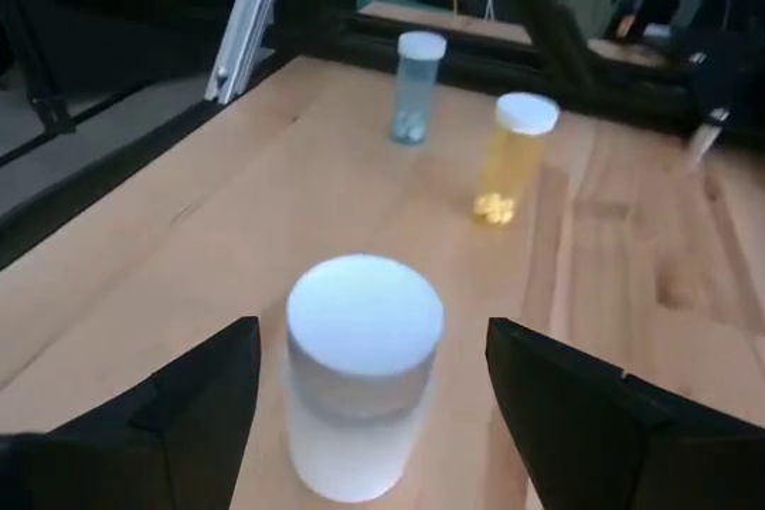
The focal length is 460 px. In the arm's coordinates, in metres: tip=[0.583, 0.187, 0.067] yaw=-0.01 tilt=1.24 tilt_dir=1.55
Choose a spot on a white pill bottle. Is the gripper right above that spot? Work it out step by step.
White pill bottle: pixel (360, 371)
Spot straight below the gripper: (380, 333)
Error right in the image ≈ -0.006 m
Error up in the image ≈ -0.018 m
Image right, in the arm's axes = (cos(yaw), sin(yaw)) = (cos(-0.01), sin(-0.01)) = (1.000, -0.010)
Image up, in the arm's axes = (-sin(yaw), cos(yaw)) = (0.010, 1.000)
Move = error right × image right + error up × image up = -0.006 × (1.000, -0.010) + (-0.018) × (0.010, 1.000) = (-0.006, -0.018) m
Target = tip + move = (0.583, 0.187) + (-0.006, -0.018) = (0.577, 0.169) m
Length of the move = √((-0.006)² + (-0.018)²) = 0.019 m
Lined up (within 0.02 m)? 0.019 < 0.02, so yes
